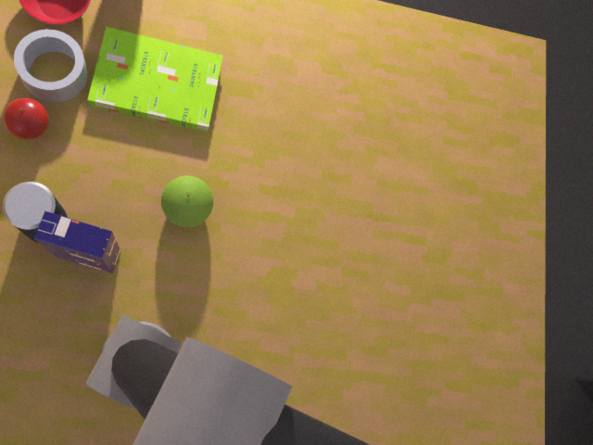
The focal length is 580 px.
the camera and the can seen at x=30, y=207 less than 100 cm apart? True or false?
true
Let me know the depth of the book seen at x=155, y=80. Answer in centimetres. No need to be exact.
around 95 cm
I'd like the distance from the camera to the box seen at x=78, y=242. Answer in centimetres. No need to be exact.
around 73 cm
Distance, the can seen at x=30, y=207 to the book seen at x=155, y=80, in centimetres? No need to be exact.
around 30 cm
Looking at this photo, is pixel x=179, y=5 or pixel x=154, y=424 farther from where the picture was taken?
pixel x=179, y=5
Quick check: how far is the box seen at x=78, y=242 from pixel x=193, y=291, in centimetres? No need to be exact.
around 23 cm
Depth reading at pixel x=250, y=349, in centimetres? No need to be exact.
around 92 cm
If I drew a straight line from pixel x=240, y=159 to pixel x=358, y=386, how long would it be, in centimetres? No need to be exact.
around 42 cm
